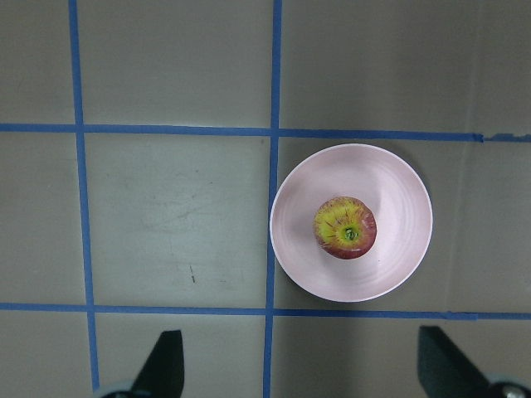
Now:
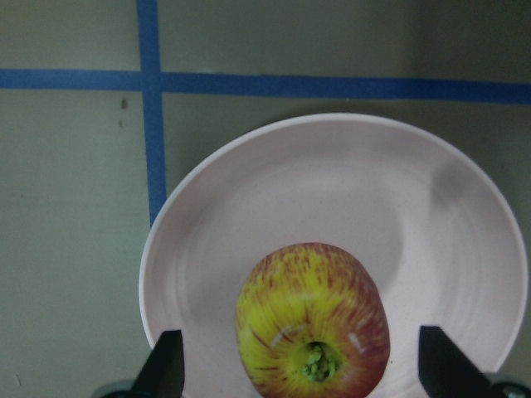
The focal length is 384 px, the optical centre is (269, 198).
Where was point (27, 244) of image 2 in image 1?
[210, 205]
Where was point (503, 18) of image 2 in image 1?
[413, 108]
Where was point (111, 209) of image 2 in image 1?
[251, 187]
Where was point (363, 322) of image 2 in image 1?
[366, 216]
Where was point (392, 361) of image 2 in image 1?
[379, 260]
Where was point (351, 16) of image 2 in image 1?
[355, 107]
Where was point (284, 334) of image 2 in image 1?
[338, 221]
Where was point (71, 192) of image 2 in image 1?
[234, 180]
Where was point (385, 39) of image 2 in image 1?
[369, 115]
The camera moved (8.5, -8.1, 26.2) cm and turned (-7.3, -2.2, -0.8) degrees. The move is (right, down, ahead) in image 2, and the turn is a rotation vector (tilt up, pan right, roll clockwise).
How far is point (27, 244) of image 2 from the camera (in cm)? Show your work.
Same point in image 1: (210, 205)
Lens distortion: small
Without the rotation = (210, 205) rotated by (7.3, 2.2, 0.8) degrees = (225, 155)
Disparity in x = 225 - 27 = 198 px
Pixels from centre = 225 - 269 = -44 px
Depth = (focal length × move right - pixels from centre × move ahead) / disparity = (384 × 8.5 - (-44) × 26.2) / 198 = (3264 - (-1152.8)) / 198 = 4416.8 / 198 = 22.3 cm
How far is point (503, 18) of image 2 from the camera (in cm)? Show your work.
Same point in image 1: (413, 108)
Lens distortion: small
Without the rotation = (413, 108) rotated by (7.3, 2.2, 0.8) degrees = (438, 55)
Disparity in x = 438 - 503 = -65 px
Pixels from centre = 438 - 269 = 169 px
Depth = (focal length × move right - pixels from centre × move ahead) / disparity = (384 × 8.5 - 169 × 26.2) / (-65) = (3264 - 4427.8) / (-65) = -1163.8 / (-65) = 17.9 cm
